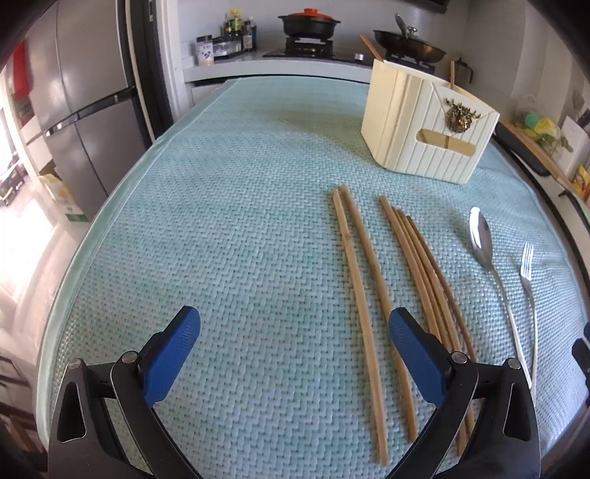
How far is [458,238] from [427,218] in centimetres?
4.0

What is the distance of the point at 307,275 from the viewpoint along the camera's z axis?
6.49 inches

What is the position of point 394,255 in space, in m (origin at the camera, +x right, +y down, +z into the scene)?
(0.085, 0.010, 0.177)

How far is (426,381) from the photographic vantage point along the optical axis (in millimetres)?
64

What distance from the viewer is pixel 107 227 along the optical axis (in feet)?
0.611

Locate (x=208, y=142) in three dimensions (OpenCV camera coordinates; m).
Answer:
(-0.120, -0.144, 0.284)

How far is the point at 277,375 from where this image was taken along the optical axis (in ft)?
0.399

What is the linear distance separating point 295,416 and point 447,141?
0.304 metres

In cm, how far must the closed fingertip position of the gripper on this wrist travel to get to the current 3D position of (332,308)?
3.4

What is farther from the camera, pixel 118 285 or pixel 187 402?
pixel 118 285

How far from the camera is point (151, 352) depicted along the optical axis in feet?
0.222

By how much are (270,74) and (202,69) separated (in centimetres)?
22.5

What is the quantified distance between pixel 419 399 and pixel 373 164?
0.834 feet

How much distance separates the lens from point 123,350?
11.8cm

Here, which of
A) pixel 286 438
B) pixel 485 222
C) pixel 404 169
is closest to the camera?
pixel 286 438

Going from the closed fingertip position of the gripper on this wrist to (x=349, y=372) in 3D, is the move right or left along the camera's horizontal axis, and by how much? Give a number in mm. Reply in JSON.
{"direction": "right", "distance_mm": 35}

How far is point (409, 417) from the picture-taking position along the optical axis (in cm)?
9.8

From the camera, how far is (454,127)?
18.4cm

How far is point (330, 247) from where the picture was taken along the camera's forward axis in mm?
181

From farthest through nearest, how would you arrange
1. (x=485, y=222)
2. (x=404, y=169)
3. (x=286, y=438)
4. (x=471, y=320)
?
1. (x=404, y=169)
2. (x=485, y=222)
3. (x=471, y=320)
4. (x=286, y=438)

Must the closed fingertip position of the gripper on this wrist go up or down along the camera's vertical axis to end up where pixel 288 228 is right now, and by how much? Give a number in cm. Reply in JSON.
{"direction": "up", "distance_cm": 4.8}

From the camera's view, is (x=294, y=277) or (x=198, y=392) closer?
(x=198, y=392)

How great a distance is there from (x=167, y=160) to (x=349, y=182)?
23.3 cm

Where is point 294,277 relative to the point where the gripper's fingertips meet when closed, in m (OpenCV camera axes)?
(0.001, -0.011, 0.033)

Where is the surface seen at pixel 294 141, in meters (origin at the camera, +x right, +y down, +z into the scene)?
(0.002, -0.137, 0.283)

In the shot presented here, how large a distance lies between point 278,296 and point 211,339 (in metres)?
0.055

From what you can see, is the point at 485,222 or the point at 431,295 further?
the point at 485,222
